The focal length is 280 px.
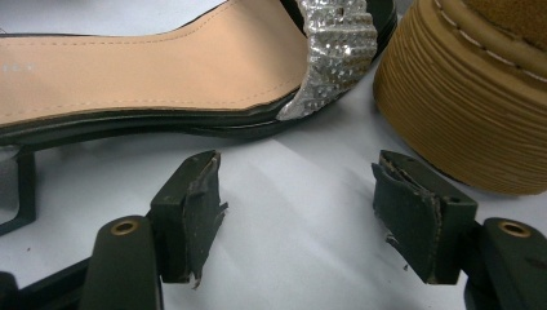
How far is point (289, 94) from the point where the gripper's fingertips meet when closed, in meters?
0.031

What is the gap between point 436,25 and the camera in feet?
0.293

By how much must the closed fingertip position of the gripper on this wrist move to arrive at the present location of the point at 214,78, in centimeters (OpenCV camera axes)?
(-3.3, -3.8, 0.2)

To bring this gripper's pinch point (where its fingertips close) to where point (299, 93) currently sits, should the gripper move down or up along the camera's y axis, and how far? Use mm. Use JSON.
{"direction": "up", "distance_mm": 29}

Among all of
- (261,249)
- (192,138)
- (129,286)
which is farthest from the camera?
(192,138)

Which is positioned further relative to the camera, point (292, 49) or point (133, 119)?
point (292, 49)

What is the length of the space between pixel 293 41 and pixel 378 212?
0.084m

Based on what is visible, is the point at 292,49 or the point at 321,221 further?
the point at 292,49

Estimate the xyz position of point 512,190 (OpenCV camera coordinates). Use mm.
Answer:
(84, 13, 97)

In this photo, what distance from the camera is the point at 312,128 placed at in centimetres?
12.5

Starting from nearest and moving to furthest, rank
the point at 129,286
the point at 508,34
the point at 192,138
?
the point at 129,286
the point at 508,34
the point at 192,138

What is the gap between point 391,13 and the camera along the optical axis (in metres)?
0.134

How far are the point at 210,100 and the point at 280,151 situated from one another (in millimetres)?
35

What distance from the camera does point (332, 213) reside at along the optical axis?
10.5 cm

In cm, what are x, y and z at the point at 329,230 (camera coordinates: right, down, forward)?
(2.1, 2.8, 10.2)

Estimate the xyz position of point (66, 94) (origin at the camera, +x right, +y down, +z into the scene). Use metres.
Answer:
(-0.063, -0.018, 0.085)

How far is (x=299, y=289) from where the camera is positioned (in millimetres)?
92

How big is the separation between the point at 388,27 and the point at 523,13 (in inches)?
2.63

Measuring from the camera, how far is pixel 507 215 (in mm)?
104

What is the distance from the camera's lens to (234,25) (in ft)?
0.453

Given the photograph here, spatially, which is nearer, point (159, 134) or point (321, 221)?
point (321, 221)

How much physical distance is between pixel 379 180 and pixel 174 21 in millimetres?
151

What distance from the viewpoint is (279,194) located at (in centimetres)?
10.9

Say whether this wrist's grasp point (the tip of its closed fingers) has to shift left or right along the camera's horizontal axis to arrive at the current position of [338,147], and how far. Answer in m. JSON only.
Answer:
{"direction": "right", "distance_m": 0.019}

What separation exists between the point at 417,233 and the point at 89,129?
0.098 m

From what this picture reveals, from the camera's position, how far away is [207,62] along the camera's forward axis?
0.120 metres

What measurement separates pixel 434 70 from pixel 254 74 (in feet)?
0.218
